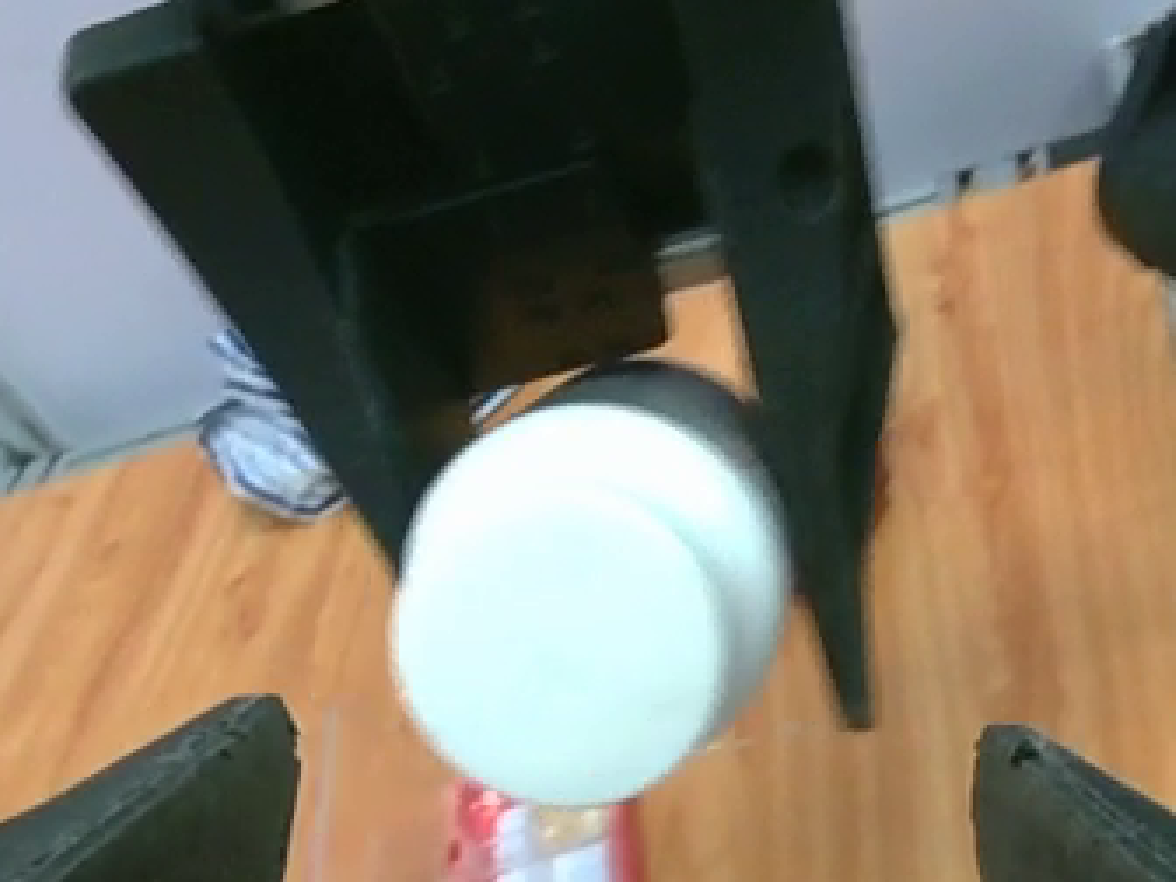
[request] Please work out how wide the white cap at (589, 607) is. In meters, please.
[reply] 0.046 m
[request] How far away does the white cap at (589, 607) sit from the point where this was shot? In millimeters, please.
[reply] 153 mm
